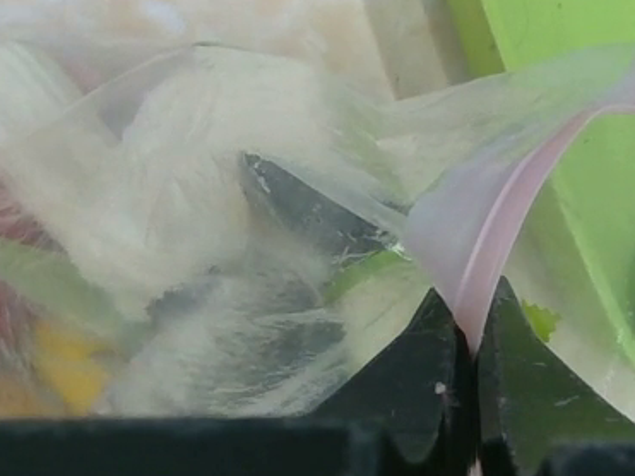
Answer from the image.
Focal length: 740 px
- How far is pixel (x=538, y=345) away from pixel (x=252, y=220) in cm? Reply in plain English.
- The distance of pixel (x=538, y=345) from pixel (x=252, y=220) is about 20.4cm.
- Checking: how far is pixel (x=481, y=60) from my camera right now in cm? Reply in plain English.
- From the viewpoint of this photo, pixel (x=481, y=60) is 38.9cm away.
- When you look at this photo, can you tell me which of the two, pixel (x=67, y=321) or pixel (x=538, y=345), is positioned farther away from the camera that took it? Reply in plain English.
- Comparing pixel (x=538, y=345) and pixel (x=67, y=321), the more distant object is pixel (x=67, y=321).
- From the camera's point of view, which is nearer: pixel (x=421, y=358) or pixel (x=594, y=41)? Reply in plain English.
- Weighing pixel (x=421, y=358) against pixel (x=594, y=41) for camera distance, the nearer is pixel (x=421, y=358).
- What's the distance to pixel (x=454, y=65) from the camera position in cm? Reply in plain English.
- Pixel (x=454, y=65) lies at roughly 43.5cm from the camera.
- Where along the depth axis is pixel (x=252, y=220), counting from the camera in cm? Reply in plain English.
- Pixel (x=252, y=220) lies at roughly 29.8cm from the camera.
